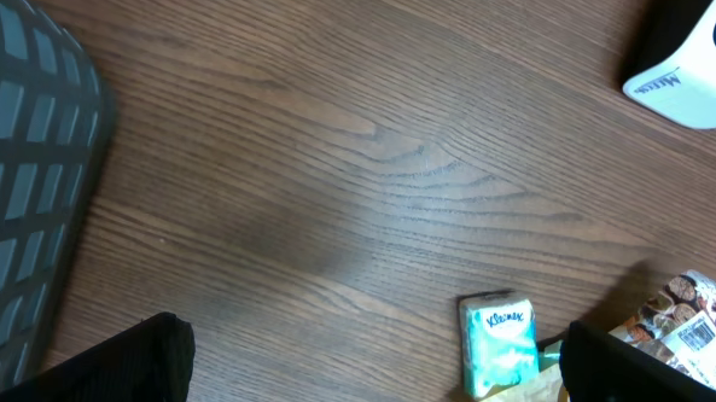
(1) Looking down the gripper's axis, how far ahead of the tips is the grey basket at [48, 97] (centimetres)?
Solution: approximately 11.2 centimetres
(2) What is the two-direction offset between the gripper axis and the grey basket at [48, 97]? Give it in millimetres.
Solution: left: 150 millimetres, up: 36 millimetres
